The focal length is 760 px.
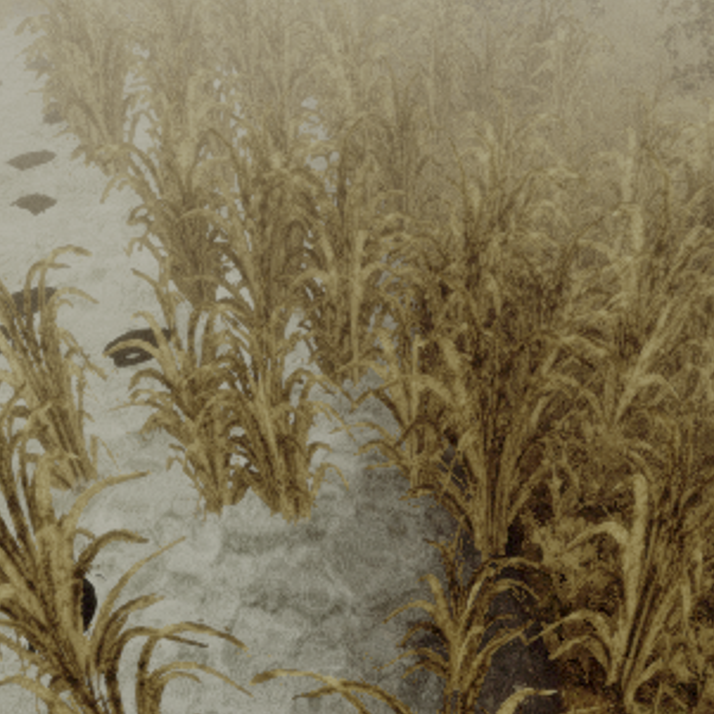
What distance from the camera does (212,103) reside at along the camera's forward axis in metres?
6.93

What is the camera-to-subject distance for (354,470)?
17.5ft

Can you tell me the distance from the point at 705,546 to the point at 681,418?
845 millimetres

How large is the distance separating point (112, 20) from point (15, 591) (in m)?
8.27

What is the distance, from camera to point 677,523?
338 cm

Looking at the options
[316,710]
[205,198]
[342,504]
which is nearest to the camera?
[316,710]

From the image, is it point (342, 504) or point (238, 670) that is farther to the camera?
point (342, 504)

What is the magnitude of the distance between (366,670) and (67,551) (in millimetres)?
1731

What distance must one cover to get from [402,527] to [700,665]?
5.93ft

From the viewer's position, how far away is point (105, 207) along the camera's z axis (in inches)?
325

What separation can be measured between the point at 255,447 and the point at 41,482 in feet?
4.73

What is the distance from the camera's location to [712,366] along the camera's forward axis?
16.5ft

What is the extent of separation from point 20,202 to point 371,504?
17.0 ft

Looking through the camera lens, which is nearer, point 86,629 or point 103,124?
point 86,629

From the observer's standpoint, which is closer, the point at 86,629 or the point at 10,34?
the point at 86,629

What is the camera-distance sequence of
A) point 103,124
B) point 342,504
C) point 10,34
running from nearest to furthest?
point 342,504, point 103,124, point 10,34

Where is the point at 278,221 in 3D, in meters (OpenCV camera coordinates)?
(-0.57, -1.00, 5.42)

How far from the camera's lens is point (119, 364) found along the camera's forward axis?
591cm

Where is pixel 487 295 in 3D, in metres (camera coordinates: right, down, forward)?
(0.77, -0.39, 4.49)

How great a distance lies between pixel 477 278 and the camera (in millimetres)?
4858

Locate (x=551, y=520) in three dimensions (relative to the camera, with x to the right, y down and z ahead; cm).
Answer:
(120, 98, 490)

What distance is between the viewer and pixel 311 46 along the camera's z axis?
829 cm

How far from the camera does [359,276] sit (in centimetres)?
511
